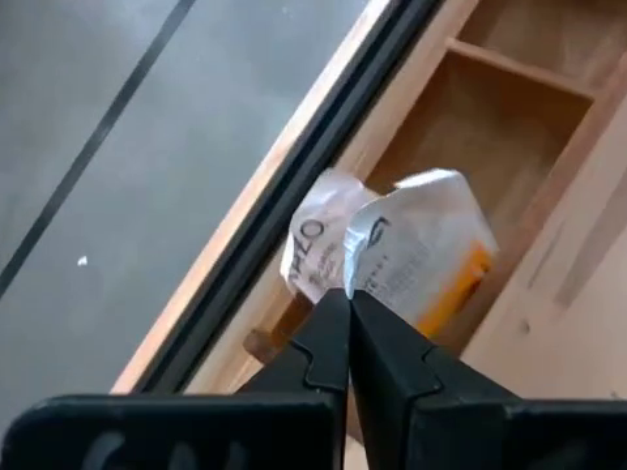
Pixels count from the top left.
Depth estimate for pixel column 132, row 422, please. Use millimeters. Somewhere near 33 millimeters.
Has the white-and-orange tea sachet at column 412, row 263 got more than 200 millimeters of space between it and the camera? Nope.
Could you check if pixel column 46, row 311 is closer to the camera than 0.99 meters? Nope.
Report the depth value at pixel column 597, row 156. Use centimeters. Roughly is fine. Somewhere near 20 centimeters.
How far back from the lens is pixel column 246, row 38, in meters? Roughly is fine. Somewhere near 1.39 meters.
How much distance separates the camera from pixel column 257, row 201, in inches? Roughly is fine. 10 inches or so.
